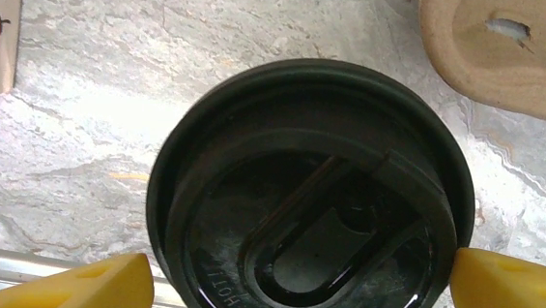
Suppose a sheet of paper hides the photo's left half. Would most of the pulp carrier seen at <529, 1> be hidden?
No
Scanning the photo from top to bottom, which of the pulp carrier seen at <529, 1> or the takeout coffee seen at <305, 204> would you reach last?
The takeout coffee
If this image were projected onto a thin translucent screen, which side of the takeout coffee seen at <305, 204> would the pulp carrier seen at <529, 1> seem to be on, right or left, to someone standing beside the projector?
Right
